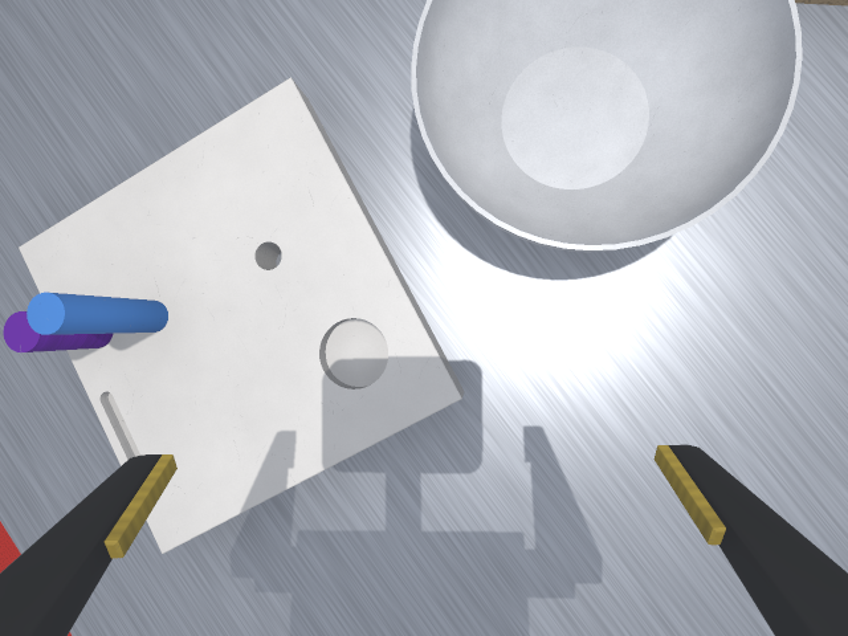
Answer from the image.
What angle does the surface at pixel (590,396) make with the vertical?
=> 90°
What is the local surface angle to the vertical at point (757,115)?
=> 21°
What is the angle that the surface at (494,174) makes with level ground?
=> 40°
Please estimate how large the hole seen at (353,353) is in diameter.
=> 0.034 m
